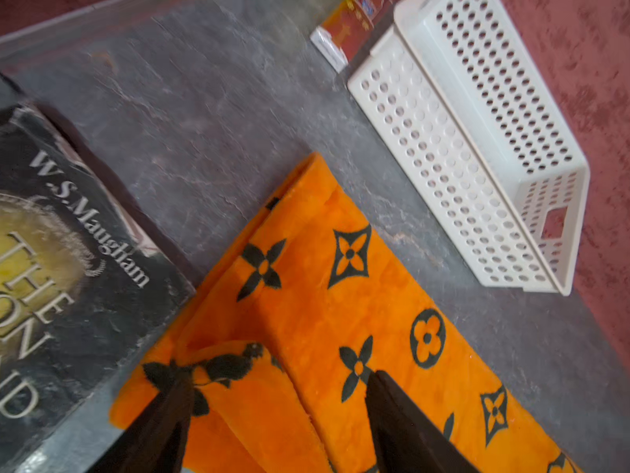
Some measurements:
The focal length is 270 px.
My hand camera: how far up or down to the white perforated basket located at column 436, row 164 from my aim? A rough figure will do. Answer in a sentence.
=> Looking through the wrist camera, the vertical separation between the gripper's forward line and the white perforated basket located at column 436, row 164 is 0.02 m up.
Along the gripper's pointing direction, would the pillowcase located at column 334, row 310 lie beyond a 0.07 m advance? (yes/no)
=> yes
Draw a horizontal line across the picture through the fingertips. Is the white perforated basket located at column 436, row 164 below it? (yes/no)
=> No.
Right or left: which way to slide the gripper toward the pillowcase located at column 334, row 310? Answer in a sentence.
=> Relative to my fingers, the pillowcase located at column 334, row 310 is on my right.
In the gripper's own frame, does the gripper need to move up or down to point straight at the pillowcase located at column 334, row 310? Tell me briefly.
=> You'd move down.
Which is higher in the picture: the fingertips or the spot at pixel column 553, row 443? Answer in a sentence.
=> The fingertips are higher in the picture.
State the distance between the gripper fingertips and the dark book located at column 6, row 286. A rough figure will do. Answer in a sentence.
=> The gap from the gripper tips to the dark book located at column 6, row 286 is around 0.15 m.
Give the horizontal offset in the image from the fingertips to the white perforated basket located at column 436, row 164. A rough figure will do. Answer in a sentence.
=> The lateral offset of the white perforated basket located at column 436, row 164 from the gripper fingertips is 0.17 m right.
